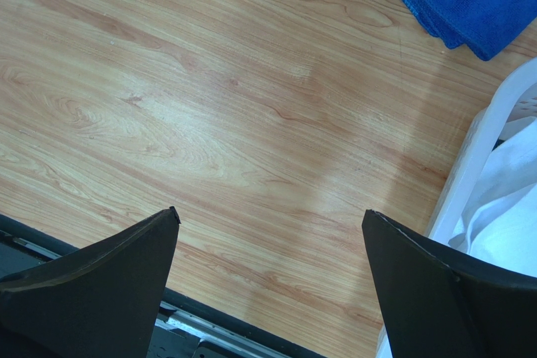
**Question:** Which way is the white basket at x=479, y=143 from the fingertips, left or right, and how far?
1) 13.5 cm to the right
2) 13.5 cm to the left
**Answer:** 1)

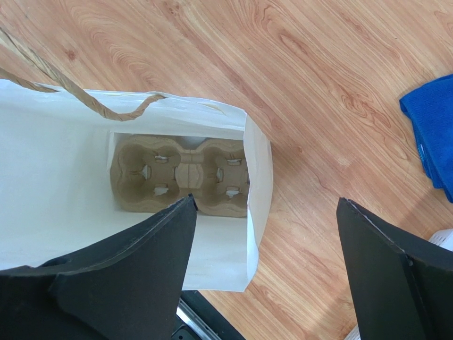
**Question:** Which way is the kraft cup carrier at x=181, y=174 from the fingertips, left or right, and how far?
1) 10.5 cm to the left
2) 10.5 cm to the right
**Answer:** 1)

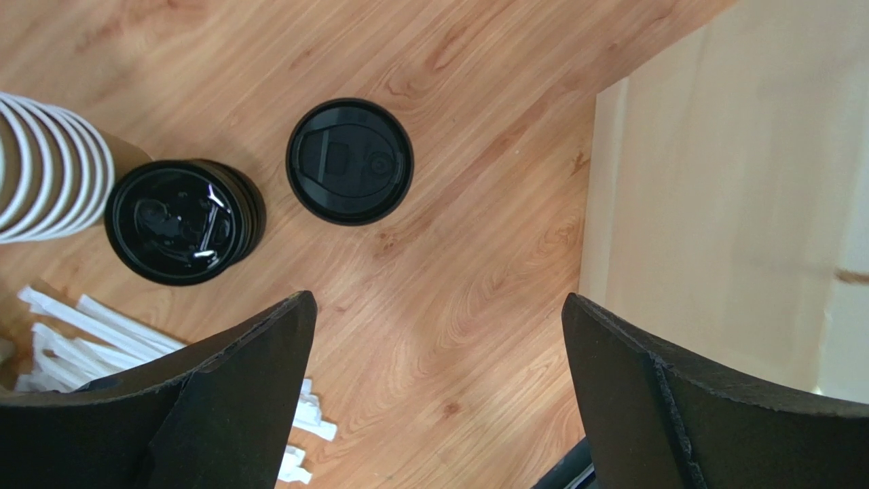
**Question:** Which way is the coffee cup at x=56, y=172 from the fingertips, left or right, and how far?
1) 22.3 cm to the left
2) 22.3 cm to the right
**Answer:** 1)

